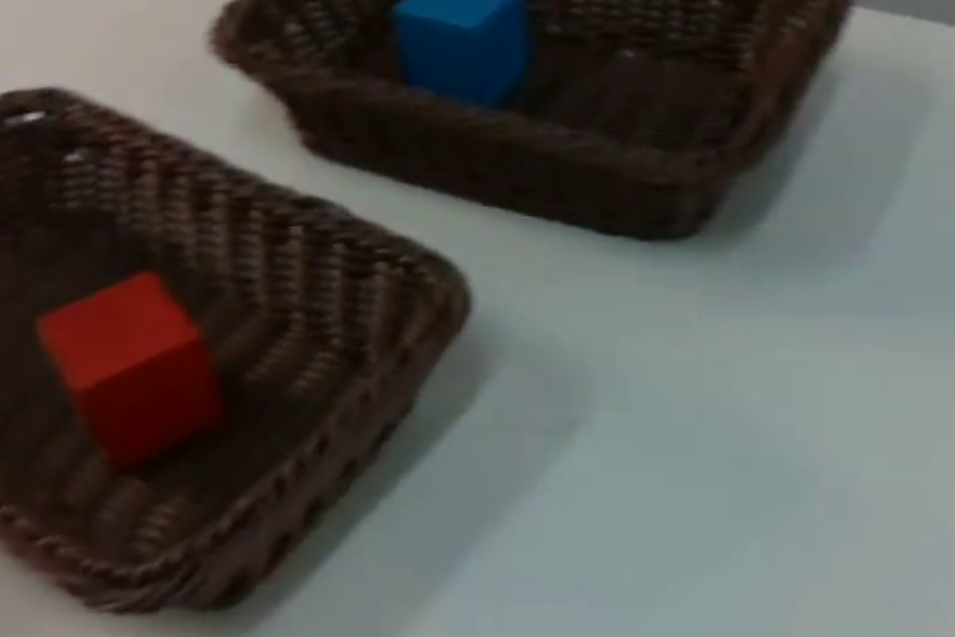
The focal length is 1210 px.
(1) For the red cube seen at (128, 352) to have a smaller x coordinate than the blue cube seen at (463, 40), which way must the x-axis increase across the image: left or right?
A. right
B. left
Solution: A. right
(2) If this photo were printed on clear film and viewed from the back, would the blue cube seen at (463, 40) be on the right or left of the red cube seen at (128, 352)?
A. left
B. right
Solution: A. left
